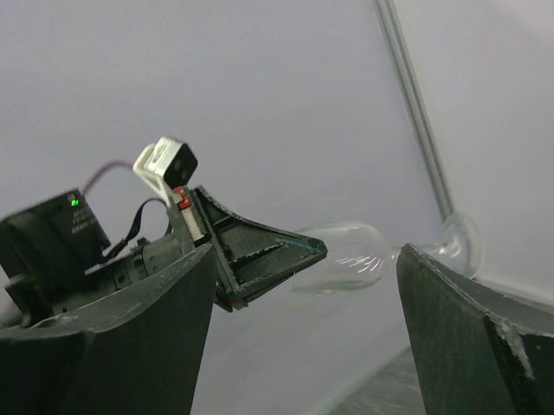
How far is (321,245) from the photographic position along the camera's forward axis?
0.309 m

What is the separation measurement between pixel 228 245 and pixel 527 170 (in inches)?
25.79

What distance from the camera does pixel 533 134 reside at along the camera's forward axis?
64.1 cm

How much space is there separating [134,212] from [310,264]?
1.485 feet

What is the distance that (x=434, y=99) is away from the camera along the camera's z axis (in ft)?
2.652

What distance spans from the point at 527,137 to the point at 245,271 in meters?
0.634

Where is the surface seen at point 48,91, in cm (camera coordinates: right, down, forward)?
(-35.1, -18.0, 60.8)

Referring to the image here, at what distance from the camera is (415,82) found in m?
0.830

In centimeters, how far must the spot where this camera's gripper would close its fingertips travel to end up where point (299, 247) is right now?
16.0

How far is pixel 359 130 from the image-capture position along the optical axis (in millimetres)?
811

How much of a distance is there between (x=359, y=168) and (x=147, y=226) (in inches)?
17.71

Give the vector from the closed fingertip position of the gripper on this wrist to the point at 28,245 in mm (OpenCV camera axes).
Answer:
(-186, 9, 128)

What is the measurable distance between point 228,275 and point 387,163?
64.8 cm

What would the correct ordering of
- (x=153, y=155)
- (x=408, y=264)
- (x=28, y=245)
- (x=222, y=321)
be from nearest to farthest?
(x=408, y=264), (x=28, y=245), (x=153, y=155), (x=222, y=321)

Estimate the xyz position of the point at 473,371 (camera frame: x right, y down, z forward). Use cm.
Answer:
(4.3, 3.6, 7.7)

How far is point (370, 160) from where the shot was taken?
32.57 inches

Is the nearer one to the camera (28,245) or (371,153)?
(28,245)

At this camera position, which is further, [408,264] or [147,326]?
[408,264]

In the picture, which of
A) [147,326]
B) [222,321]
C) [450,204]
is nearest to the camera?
[147,326]

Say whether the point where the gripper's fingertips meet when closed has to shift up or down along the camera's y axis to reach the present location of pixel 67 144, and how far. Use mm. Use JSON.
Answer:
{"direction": "up", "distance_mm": 117}

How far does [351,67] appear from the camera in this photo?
0.791 meters

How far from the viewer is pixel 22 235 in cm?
27.5

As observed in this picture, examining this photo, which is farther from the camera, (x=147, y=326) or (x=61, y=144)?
(x=61, y=144)

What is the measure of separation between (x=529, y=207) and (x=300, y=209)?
46.5 cm

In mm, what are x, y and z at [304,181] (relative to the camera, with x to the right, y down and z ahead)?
(59, -53, 775)

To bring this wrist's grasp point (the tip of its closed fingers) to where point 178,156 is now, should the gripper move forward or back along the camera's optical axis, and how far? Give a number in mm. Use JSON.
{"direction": "forward", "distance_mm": 190}

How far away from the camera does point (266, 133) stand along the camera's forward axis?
29.05 inches
